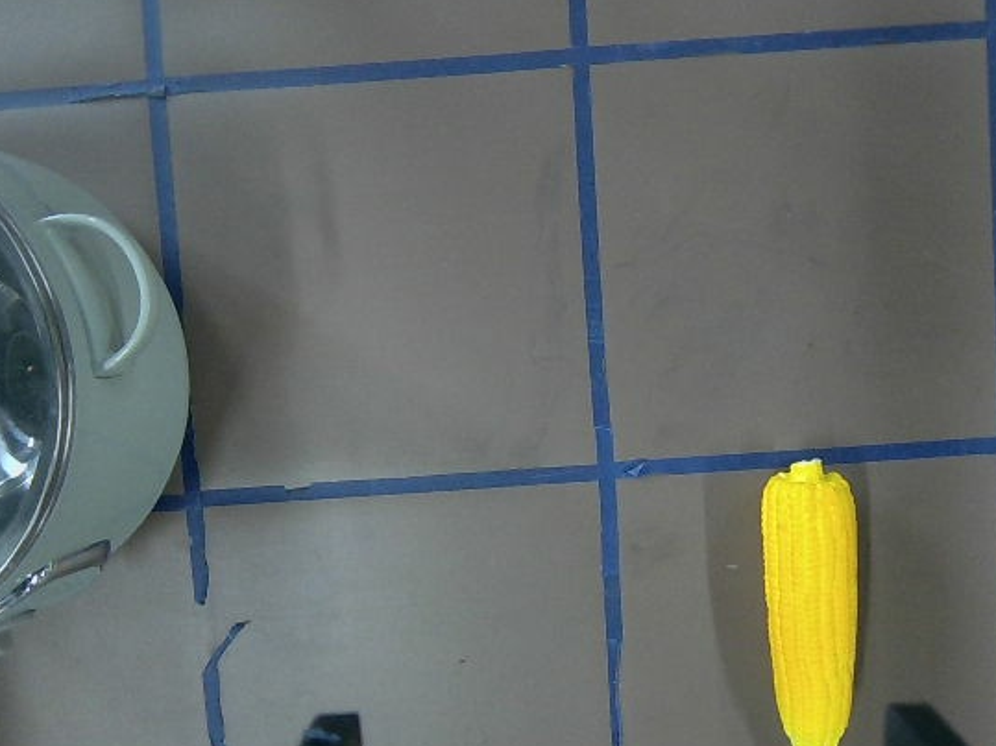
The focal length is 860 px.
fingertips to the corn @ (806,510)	32.6 cm
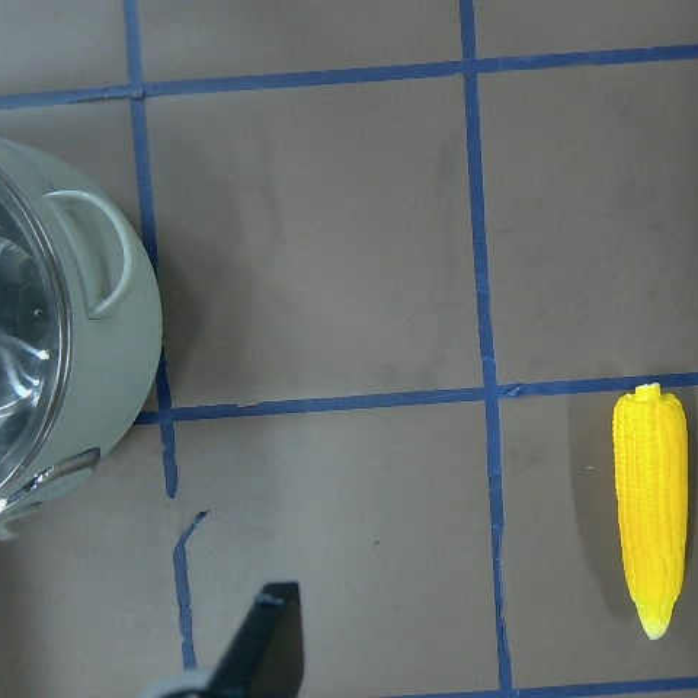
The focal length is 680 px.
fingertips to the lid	43.4 cm
